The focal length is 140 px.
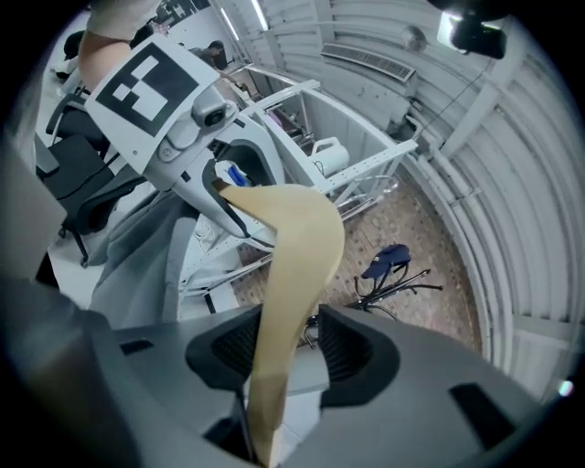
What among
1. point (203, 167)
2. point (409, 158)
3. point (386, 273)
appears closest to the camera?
point (203, 167)

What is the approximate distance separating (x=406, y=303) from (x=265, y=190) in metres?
1.376

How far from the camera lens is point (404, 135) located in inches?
40.71

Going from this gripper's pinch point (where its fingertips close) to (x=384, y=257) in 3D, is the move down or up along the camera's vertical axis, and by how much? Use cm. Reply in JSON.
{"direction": "down", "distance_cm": 6.0}

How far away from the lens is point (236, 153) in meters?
0.136

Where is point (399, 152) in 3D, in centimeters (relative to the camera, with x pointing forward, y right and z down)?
(48.8, 49.2, -37.7)

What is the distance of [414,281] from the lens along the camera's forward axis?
0.533 m

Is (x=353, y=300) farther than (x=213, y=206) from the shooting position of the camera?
Yes

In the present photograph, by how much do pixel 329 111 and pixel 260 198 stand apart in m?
1.028

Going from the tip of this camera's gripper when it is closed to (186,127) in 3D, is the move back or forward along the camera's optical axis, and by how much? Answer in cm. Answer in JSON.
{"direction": "back", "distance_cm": 2.7}

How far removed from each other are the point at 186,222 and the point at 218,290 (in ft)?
4.558

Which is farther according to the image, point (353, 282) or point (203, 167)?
point (353, 282)

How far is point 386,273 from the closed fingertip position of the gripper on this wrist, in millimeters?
577

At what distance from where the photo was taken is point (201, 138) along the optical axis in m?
0.093

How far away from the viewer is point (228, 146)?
0.116 meters

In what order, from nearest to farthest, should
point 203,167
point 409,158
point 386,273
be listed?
point 203,167 → point 386,273 → point 409,158

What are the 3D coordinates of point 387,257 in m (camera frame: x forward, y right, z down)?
(0.585, 0.450, 0.113)

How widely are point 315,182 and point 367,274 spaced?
1.584ft

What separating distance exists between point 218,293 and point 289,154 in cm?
135.6

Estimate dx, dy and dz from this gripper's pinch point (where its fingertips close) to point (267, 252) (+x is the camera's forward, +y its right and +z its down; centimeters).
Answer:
(110.5, -22.4, 11.6)

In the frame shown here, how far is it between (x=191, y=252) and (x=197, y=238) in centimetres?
11.6

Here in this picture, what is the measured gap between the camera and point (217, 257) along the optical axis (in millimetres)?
588

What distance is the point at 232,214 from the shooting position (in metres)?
0.133

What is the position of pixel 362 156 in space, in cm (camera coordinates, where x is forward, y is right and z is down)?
(76.4, 44.3, -49.5)

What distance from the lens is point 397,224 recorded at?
40.63 inches

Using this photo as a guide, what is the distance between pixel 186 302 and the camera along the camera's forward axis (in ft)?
3.470

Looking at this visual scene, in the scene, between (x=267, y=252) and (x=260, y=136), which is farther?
(x=267, y=252)
